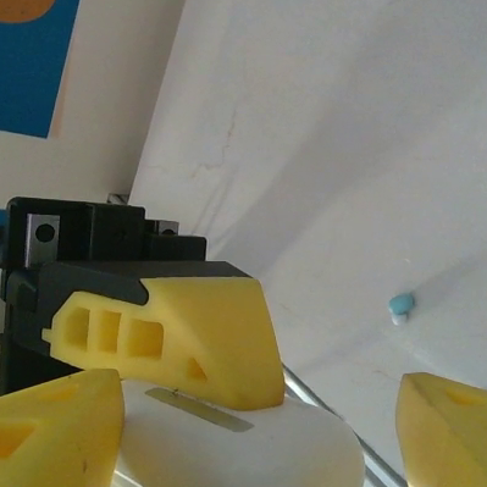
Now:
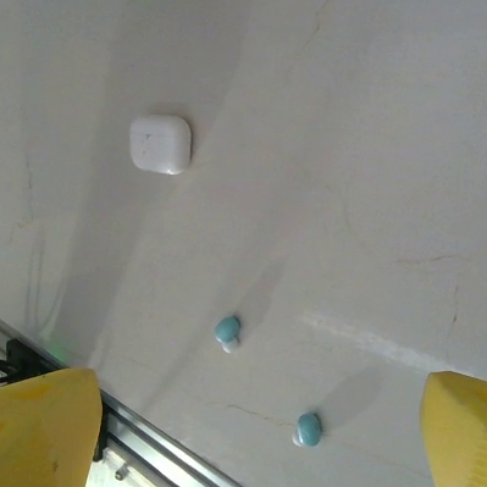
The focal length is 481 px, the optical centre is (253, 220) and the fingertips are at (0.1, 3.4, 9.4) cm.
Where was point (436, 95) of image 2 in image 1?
out of view
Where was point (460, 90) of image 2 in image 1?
out of view
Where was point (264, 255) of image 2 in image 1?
[460, 250]
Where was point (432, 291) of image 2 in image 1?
out of view
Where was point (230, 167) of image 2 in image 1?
[449, 168]
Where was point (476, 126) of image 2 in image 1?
out of view
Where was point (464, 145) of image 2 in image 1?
out of view
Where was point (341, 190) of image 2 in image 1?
out of view
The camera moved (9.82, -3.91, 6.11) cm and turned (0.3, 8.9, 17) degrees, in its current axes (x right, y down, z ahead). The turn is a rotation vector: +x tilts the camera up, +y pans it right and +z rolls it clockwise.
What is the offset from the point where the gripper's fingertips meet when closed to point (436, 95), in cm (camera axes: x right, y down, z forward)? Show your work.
Match in image 1: out of view, so can't triangulate
Depth ~ 25.6 cm
Right of the camera = (x - centre x) * depth / focal length = (436 - 253) * 25.6 / 481 = 9.7 cm
Down from the camera = (y - centre y) * depth / focal length = (95 - 220) * 25.6 / 481 = -6.7 cm
Offset = (right, down, depth) - fingertips = (9.7, -6.7, 25.6) - (0.1, 3.4, 9.4) = (9.6, -10.1, 16.2) cm
If I closed now, would that point be between the fingertips? no
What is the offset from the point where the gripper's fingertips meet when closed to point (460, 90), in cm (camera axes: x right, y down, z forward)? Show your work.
Match in image 1: out of view, so can't triangulate
Depth ~ 24.8 cm
Right of the camera ~ 10.8 cm
Down from the camera ~ -6.8 cm
Offset = (right, down, depth) - fingertips = (10.8, -6.8, 24.8) - (0.1, 3.4, 9.4) = (10.7, -10.2, 15.4) cm
If I closed now, would that point be between the fingertips? no
